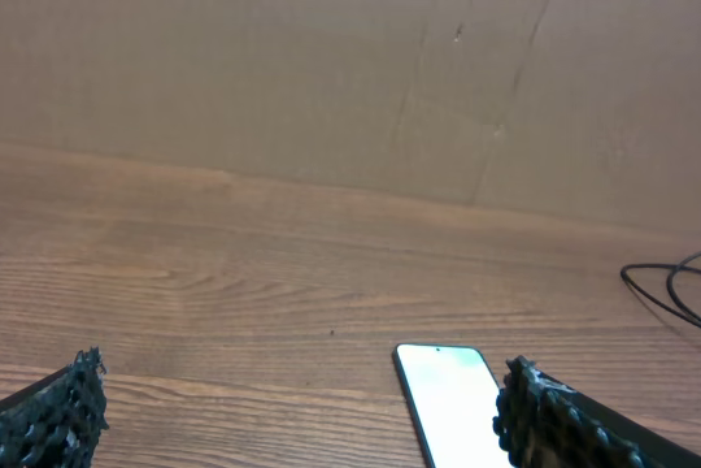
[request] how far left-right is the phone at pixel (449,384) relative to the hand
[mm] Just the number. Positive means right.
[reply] +107
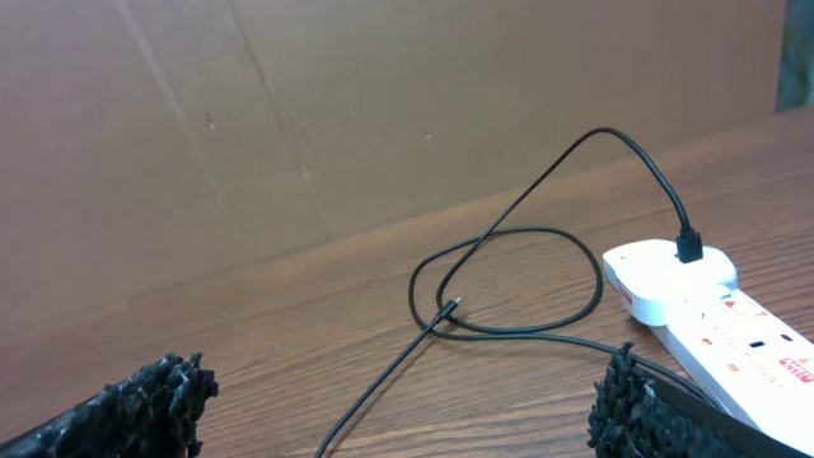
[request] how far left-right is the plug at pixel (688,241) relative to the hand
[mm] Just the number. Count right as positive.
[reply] +189
